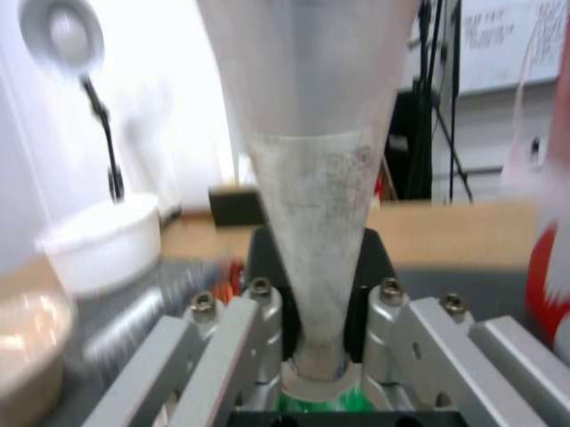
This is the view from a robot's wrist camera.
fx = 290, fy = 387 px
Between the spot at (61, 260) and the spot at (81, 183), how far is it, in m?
0.637 meters
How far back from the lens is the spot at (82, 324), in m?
0.465 meters
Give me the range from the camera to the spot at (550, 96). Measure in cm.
197.2 centimeters
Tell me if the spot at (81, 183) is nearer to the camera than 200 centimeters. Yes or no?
Yes
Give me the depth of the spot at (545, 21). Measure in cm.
174.7 centimeters
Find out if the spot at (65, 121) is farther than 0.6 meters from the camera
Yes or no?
Yes
